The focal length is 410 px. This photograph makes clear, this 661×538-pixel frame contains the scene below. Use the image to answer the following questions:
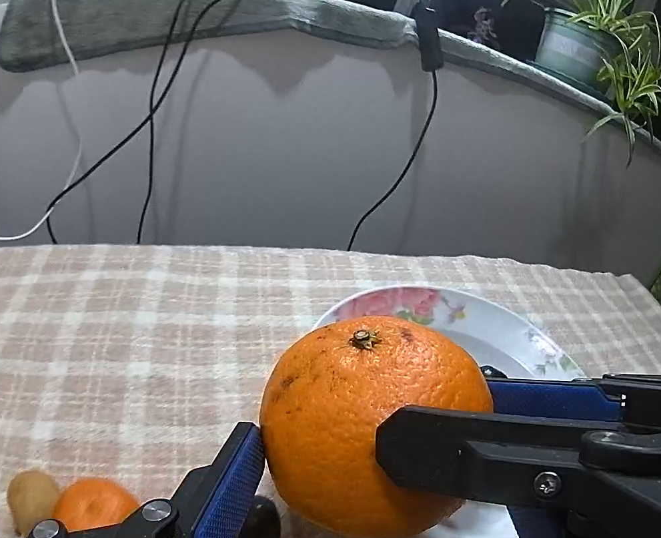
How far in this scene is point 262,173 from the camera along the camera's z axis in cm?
44.6

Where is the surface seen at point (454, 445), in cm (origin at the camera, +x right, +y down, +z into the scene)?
(2.5, 3.6, 7.5)

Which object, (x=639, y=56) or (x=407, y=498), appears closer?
(x=407, y=498)

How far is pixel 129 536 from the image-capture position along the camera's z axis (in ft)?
0.206

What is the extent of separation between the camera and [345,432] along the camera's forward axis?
9.5 cm

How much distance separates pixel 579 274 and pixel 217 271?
391 millimetres

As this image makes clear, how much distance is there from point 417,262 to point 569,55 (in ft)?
1.431

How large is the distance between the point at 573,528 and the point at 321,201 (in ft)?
1.467

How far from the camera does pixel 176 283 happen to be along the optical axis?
0.847ft

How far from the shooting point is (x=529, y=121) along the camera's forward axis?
0.458 m

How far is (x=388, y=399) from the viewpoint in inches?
3.87

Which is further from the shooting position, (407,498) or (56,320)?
(56,320)

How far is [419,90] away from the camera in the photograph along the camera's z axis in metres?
0.418

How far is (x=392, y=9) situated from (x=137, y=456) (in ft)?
1.509

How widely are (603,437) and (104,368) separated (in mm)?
219

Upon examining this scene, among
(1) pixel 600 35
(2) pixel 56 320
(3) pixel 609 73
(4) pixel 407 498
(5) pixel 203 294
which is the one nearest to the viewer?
(4) pixel 407 498

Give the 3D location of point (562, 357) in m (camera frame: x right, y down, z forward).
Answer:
(0.146, 0.053, 0.226)

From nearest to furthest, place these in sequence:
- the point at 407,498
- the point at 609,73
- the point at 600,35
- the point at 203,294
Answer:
the point at 407,498 < the point at 203,294 < the point at 609,73 < the point at 600,35

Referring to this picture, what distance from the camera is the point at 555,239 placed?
59.0cm

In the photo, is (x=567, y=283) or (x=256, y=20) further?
(x=567, y=283)

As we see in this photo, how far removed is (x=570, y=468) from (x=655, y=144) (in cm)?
70.2

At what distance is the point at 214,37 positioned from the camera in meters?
0.347

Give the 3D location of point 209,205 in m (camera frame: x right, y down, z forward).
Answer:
(-0.139, -0.074, 0.455)
